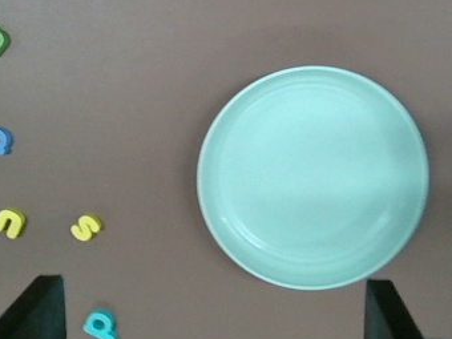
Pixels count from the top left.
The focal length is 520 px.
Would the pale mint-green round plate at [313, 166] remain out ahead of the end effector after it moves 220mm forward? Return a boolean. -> True
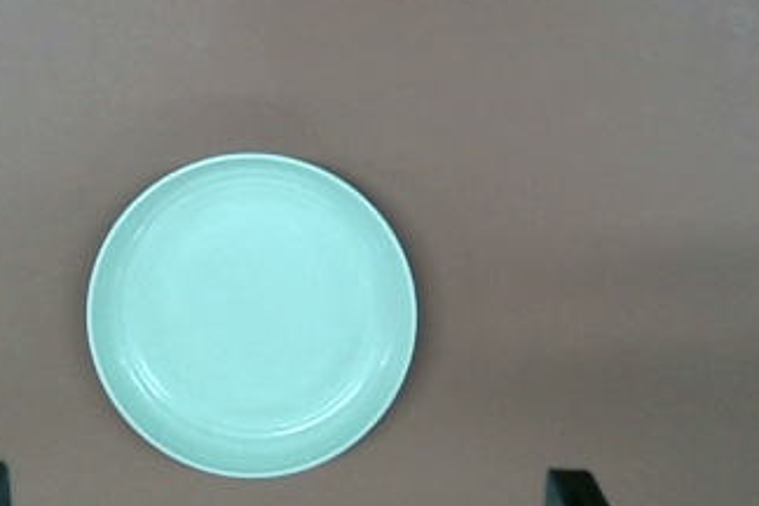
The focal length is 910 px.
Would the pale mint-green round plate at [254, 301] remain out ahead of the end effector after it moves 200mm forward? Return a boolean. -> True
